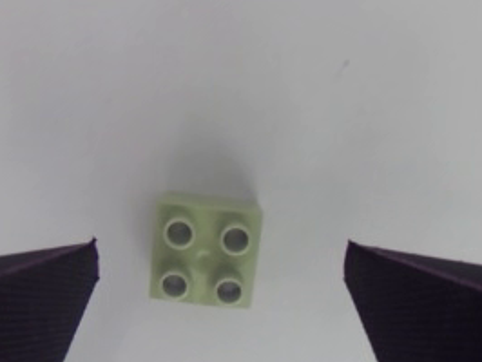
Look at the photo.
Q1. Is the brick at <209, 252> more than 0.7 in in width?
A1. Yes

